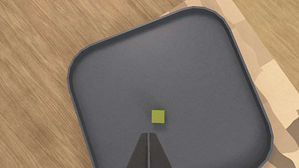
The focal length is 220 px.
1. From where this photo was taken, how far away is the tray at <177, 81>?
roughly 38.8 centimeters
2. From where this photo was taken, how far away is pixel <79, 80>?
roughly 40.5 centimeters
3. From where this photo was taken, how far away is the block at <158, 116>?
roughly 36.5 centimeters
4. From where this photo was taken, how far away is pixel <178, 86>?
roughly 38.7 centimeters
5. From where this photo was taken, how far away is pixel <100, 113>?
roughly 39.6 centimeters
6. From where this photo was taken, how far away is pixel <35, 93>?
roughly 41.5 centimeters
